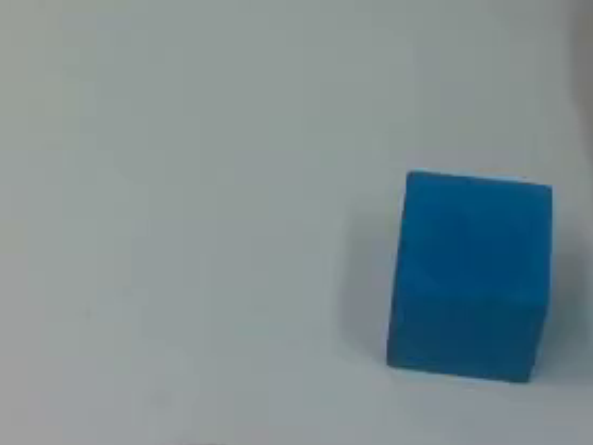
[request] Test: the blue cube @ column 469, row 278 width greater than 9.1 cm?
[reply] Nope.
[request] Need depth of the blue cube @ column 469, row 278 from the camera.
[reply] 41.9 cm.
